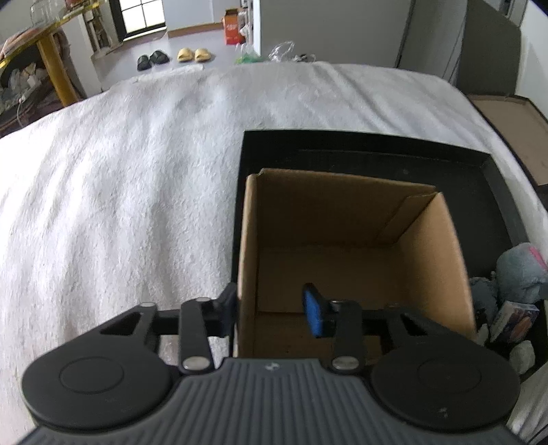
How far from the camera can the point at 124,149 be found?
13.72 inches

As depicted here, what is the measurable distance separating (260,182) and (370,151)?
0.722 feet

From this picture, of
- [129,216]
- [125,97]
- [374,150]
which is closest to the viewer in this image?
[129,216]

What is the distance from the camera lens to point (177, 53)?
1538mm

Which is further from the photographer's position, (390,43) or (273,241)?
(390,43)

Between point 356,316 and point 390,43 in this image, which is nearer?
point 356,316

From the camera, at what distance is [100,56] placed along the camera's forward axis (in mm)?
1746

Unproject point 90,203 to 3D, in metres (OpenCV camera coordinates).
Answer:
(-0.249, -0.034, 0.288)

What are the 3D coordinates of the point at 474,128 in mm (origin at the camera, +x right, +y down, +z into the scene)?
(431, -210, 383)

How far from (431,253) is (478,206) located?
0.215 metres

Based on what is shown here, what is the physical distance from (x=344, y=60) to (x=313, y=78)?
112.4 centimetres

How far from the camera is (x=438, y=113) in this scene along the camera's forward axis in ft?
1.317

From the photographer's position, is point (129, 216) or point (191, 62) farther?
point (191, 62)

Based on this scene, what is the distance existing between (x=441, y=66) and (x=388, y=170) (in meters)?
1.242

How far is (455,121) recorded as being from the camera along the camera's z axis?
0.391m

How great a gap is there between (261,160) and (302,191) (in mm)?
152

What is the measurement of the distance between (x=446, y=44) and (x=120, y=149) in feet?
4.839

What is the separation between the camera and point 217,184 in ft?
0.971

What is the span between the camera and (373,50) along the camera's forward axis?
1.193 metres

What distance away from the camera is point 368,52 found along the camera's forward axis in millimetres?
1208

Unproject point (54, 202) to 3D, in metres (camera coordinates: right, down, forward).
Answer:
(-0.346, -0.041, 0.298)

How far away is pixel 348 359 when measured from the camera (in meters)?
0.061

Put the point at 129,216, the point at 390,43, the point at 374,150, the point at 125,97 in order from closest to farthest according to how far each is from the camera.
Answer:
the point at 129,216
the point at 374,150
the point at 125,97
the point at 390,43
